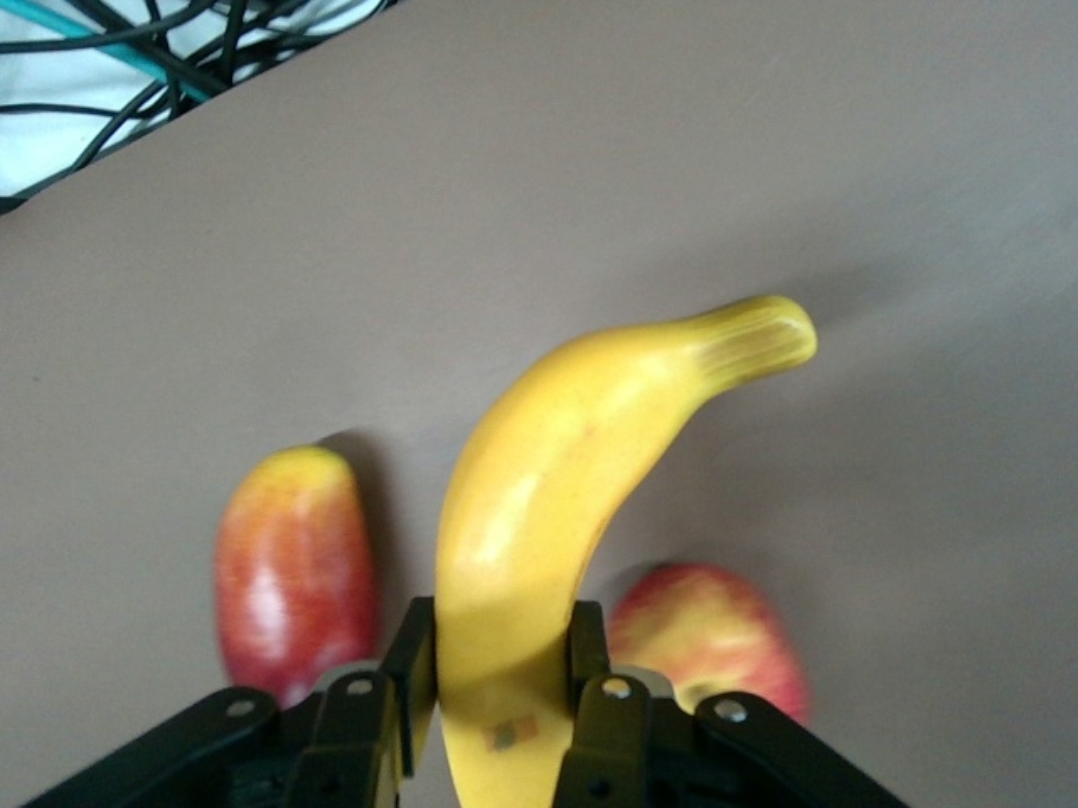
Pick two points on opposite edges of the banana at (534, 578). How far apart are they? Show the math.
Real span ≈ 10.9 cm
Edge pixels: (443, 735), (687, 318)
Apparent span = √((687 - 443)² + (735 - 318)²) = 483 px
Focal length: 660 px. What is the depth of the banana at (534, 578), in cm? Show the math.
Depth = focal length · real span / apparent span = 660 · 10.9 / 483 = 14.9 cm
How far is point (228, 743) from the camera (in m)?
0.101
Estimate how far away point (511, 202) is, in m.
0.275
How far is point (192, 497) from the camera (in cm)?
30.9
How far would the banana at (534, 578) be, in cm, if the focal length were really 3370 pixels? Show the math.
Depth = focal length · real span / apparent span = 3370 · 10.9 / 483 = 76.1 cm
